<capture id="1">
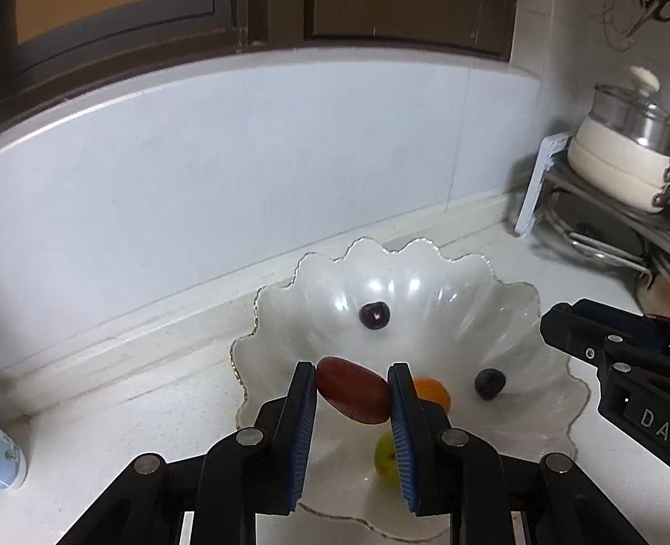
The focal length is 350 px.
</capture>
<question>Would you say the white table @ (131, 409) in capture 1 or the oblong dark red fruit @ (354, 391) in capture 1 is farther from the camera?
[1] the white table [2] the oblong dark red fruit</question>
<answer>1</answer>
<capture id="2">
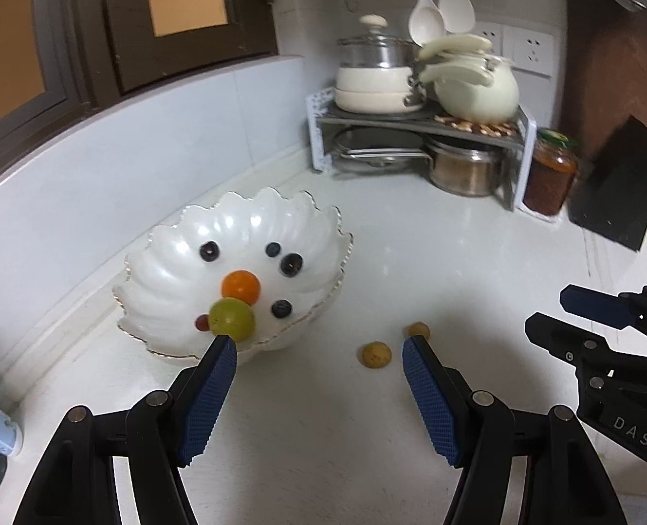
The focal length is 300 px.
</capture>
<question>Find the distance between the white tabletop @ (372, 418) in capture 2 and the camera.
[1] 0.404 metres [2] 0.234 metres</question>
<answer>2</answer>
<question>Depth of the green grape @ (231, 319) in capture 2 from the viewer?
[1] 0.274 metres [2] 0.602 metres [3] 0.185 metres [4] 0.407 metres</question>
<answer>1</answer>
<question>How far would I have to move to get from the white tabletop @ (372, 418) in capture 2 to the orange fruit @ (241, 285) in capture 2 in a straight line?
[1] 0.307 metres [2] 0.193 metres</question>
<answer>2</answer>
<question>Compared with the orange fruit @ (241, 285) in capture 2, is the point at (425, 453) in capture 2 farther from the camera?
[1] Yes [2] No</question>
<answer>2</answer>
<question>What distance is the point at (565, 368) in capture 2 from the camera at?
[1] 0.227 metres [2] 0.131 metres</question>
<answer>1</answer>
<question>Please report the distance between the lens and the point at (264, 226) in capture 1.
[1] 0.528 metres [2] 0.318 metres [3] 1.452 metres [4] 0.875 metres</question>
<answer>2</answer>
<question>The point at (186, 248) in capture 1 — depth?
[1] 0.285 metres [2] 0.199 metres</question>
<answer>1</answer>
